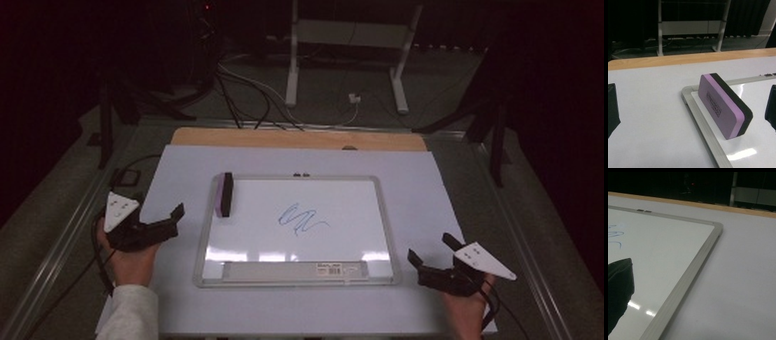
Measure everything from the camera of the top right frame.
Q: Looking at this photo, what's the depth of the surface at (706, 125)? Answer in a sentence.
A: The surface at (706, 125) sits 24.2 centimetres from the camera.
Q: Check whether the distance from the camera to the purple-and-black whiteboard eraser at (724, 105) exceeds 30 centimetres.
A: No
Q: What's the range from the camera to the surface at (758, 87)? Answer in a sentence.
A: The surface at (758, 87) appears at a camera distance of 34.7 centimetres.
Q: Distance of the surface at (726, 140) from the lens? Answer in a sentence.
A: The distance from the camera to the surface at (726, 140) is 22.8 centimetres.
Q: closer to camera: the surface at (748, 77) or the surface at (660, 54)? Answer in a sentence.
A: From the camera's viewpoint, the closer of the surface at (748, 77) and the surface at (660, 54) is the surface at (748, 77).
